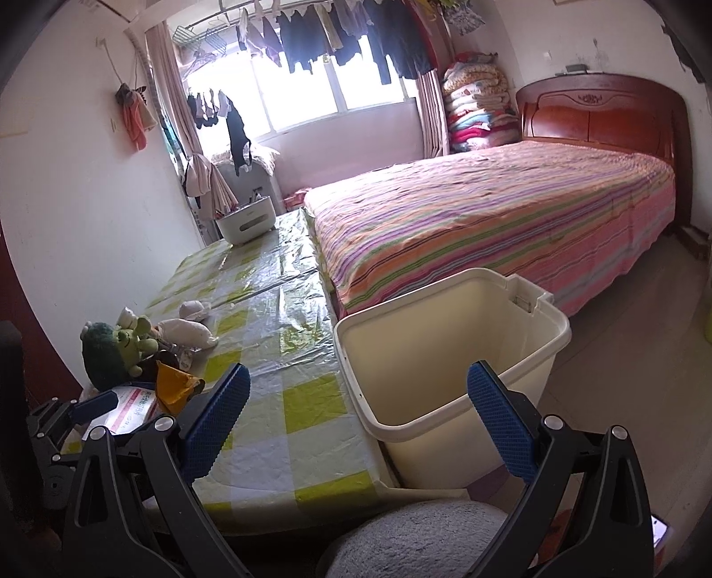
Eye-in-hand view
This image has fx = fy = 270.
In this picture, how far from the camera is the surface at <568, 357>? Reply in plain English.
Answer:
Relative to the camera, the surface at <568, 357> sits at a depth of 24.6 inches.
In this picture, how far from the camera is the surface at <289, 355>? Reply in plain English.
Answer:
Relative to the camera, the surface at <289, 355> sits at a depth of 11.7 inches.
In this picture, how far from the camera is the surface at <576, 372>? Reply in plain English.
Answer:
Relative to the camera, the surface at <576, 372> sits at a depth of 22.6 inches.
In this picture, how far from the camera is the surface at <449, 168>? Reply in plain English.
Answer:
Relative to the camera, the surface at <449, 168> sits at a depth of 42.2 inches.
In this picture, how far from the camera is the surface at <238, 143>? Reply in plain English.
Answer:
Relative to the camera, the surface at <238, 143> sits at a depth of 68.4 inches.
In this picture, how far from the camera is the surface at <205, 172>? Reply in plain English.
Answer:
Relative to the camera, the surface at <205, 172> sits at a depth of 60.7 inches.
